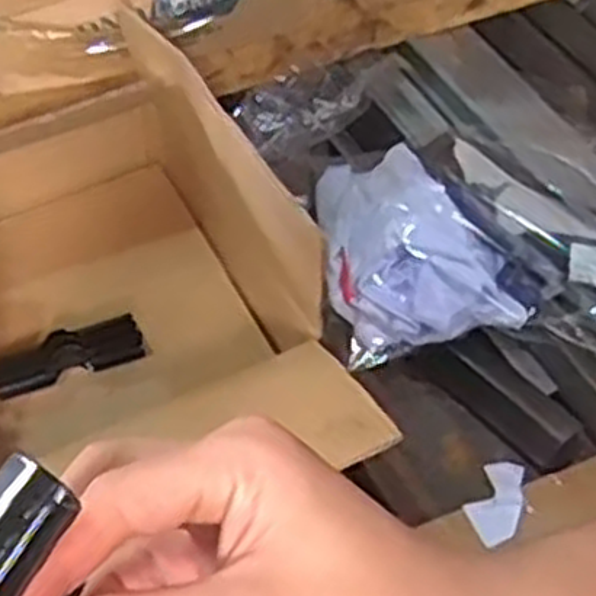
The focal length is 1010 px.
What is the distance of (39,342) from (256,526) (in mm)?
633

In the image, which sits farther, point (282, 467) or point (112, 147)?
point (112, 147)

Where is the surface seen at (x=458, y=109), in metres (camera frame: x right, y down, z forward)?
(0.163, -0.193, 1.026)

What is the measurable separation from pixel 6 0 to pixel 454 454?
53.7 centimetres

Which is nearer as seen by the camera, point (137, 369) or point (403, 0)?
point (137, 369)

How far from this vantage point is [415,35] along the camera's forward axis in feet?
3.53

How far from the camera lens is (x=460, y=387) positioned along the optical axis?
924 mm

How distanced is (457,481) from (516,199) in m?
0.25

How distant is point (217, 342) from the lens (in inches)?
35.31

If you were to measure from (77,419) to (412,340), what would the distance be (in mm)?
295

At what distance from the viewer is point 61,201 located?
974mm

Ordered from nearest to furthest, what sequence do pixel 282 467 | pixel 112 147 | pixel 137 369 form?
pixel 282 467
pixel 137 369
pixel 112 147

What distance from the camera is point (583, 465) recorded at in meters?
0.91

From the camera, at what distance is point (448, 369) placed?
3.035ft

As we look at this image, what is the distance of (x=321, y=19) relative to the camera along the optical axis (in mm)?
992

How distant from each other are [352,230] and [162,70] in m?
0.21

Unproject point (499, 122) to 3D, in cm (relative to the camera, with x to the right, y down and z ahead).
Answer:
(19.9, -17.5, 99.9)

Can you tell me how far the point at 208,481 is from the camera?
0.28 meters

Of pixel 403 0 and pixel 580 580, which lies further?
pixel 403 0

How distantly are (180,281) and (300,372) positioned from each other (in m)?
0.21

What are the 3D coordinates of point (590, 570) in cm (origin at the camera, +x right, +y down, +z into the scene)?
(8.7, 8.0, 30.7)

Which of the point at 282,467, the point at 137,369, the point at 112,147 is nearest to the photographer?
the point at 282,467

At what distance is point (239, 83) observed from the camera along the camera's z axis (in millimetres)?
1014
